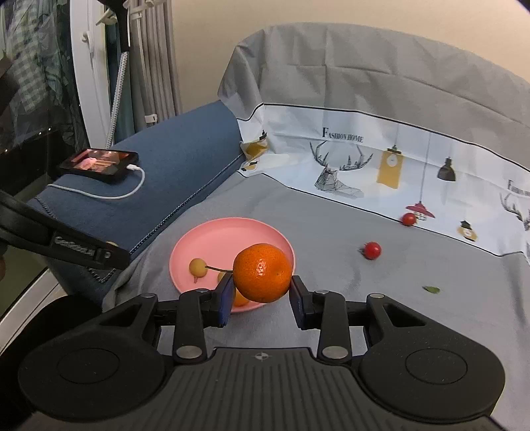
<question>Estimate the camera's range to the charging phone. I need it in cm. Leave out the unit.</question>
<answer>33.8</answer>
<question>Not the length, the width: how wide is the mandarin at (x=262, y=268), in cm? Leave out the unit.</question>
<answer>3.3</answer>
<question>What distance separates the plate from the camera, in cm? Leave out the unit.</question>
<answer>42.9</answer>
